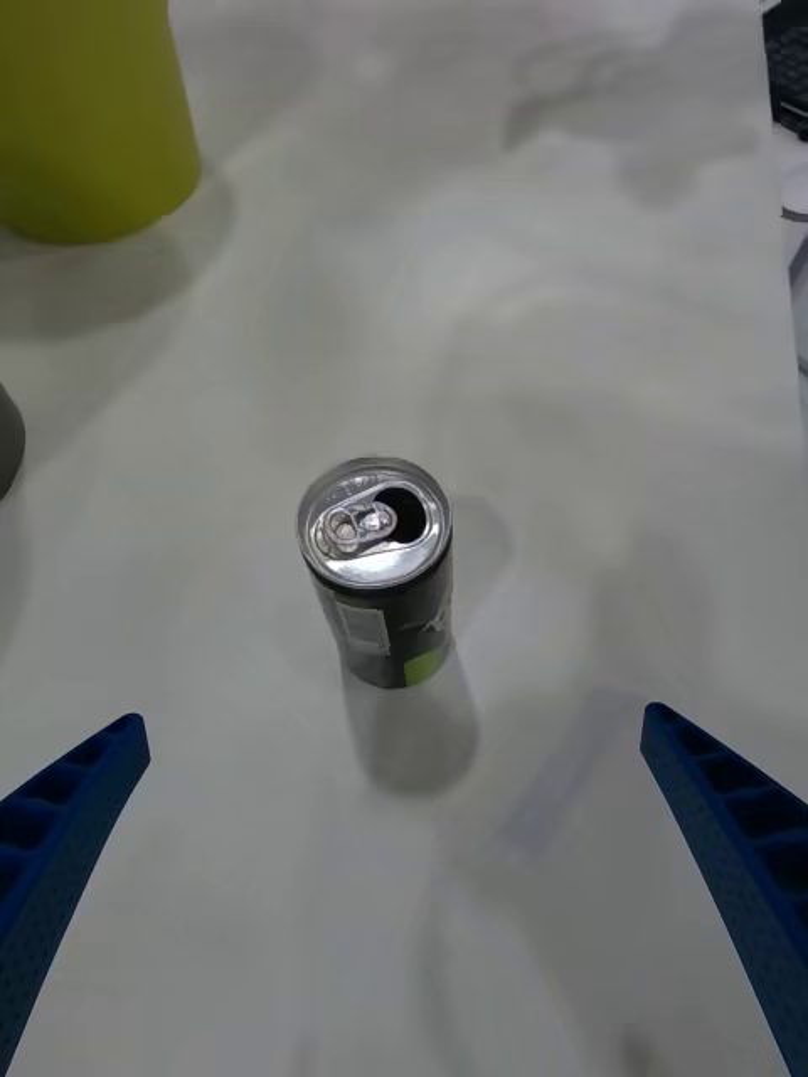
How wide is the can at (379,551) where the fingers would close on it? Tell me briefly.
=> The width across the can at (379,551) works out to 49 mm.
I'd like the distance from the camera to the can at (379,551). Tell me briefly.
=> Relative to the camera, the can at (379,551) sits at a depth of 218 mm.
